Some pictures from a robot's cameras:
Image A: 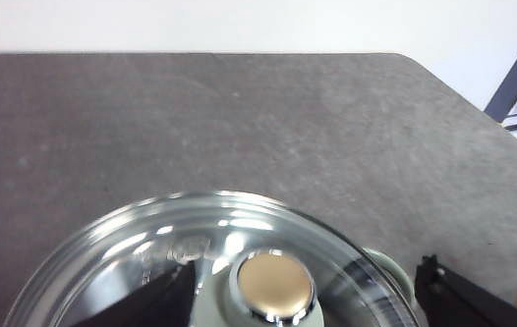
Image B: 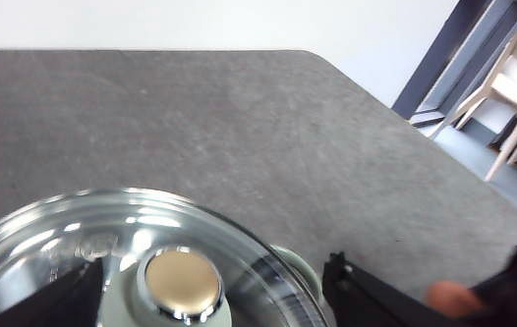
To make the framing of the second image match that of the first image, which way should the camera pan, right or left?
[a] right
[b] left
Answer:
b
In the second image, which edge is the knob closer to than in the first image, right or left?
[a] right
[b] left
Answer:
b
